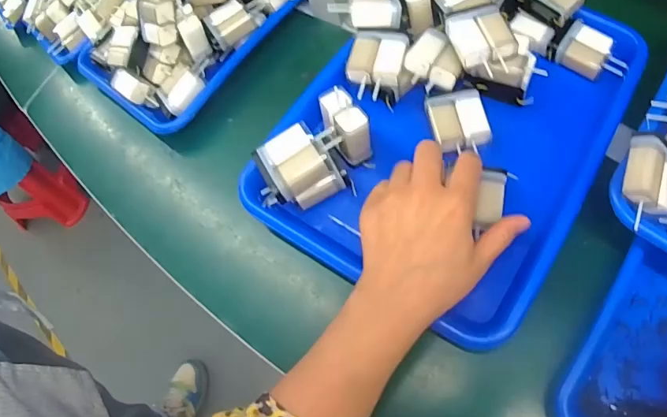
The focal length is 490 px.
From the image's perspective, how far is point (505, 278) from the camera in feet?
1.135

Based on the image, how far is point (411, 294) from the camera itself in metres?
0.288

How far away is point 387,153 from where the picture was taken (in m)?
0.402

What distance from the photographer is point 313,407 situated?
0.295 meters

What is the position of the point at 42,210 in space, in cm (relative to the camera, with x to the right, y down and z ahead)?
(-96.0, 1.3, 137.4)

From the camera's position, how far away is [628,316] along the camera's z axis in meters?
0.311

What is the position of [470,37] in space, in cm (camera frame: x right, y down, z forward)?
(10.4, -13.7, 35.8)

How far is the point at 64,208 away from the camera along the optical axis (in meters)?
1.367

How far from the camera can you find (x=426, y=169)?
0.324m

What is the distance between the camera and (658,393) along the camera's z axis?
0.919 ft

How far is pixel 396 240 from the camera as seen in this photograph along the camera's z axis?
0.302 meters
